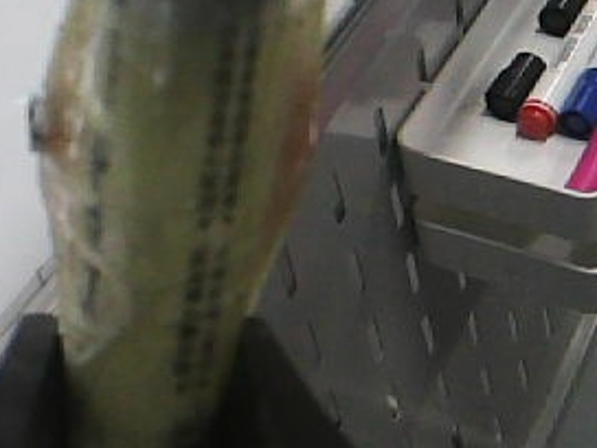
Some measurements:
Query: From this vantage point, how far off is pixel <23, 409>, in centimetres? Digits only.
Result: 9.1
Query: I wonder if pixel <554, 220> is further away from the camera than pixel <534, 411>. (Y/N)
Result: N
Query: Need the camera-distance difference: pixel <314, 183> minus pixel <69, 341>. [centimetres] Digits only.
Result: 30.9
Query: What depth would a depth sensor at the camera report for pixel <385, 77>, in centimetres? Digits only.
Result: 44.6
